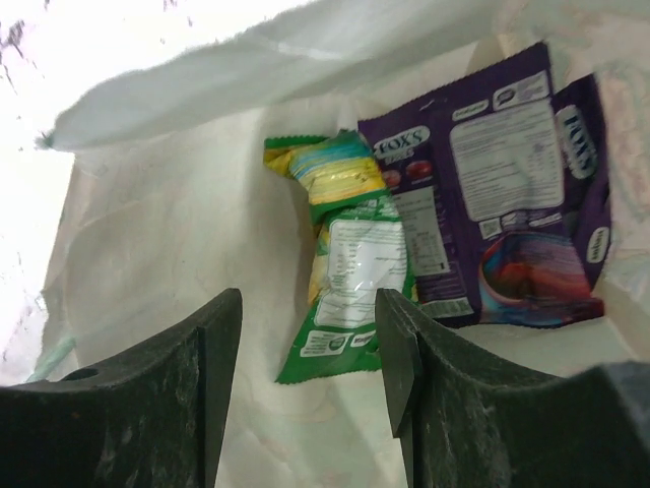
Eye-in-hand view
Query: Given the surface at (x=174, y=87) and the surface at (x=404, y=394), return the one closer to the camera.
Result: The surface at (x=404, y=394).
Query: Give the depth of the paper bag at (x=153, y=235) relative to the camera. [mm] Roughly is fine.
Result: 211 mm.
Query: For the surface at (x=295, y=260) and the surface at (x=142, y=133), whose distance to the camera is larger?
Result: The surface at (x=295, y=260).
Query: Please verify whether the lens is less than 200 mm from the surface at (x=488, y=207).
Result: Nope.
Query: Estimate how far from the lens the surface at (x=595, y=311) is. [mm] Roughly is fine.
Result: 241 mm.
Query: How far back from the lens is the surface at (x=34, y=346)? [mm] Roughly is fine.
Result: 175 mm.
